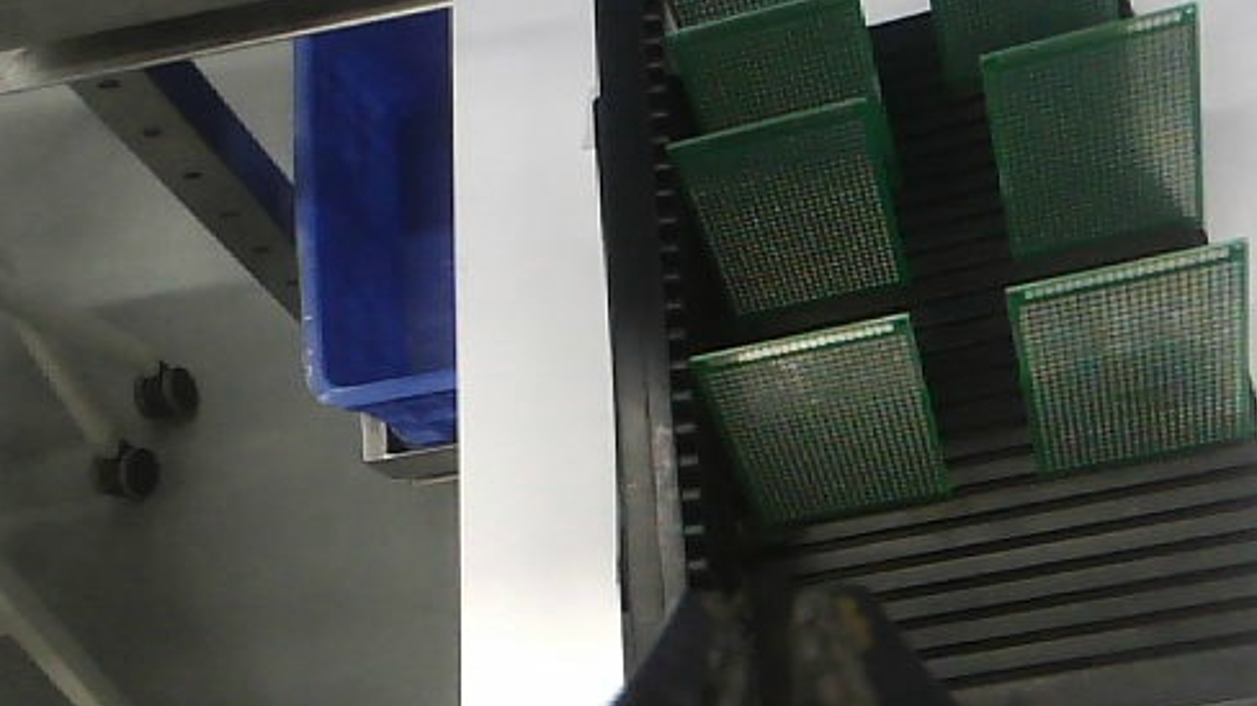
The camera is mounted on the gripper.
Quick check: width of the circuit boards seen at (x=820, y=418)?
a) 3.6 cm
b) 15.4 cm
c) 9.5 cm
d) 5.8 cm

d

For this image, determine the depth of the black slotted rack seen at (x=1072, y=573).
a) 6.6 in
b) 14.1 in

b

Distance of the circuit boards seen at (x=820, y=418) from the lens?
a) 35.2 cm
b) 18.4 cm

a

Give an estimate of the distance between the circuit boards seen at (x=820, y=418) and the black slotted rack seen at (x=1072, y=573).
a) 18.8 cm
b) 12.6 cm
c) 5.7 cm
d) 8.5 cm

d

